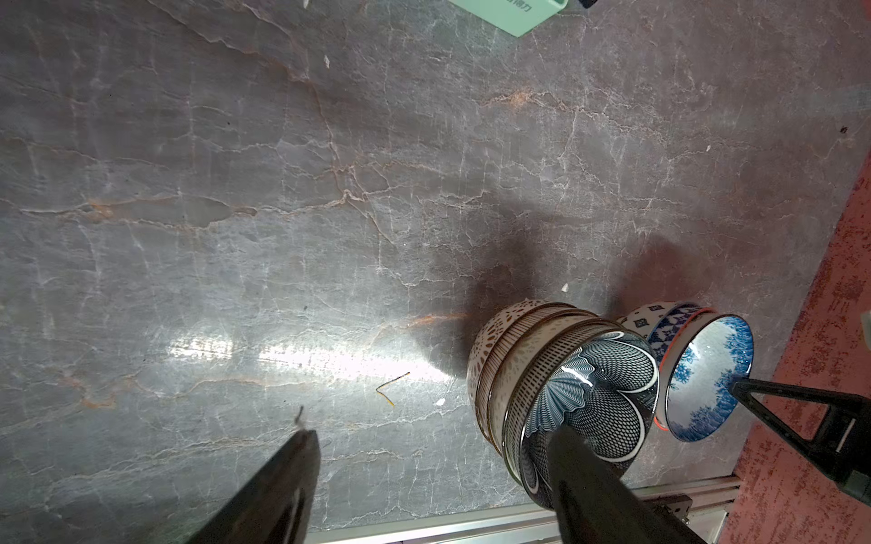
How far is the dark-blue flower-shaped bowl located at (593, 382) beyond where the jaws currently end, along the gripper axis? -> 10.7 cm
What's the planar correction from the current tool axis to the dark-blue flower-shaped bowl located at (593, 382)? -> right: 12.1 cm / down: 8.6 cm
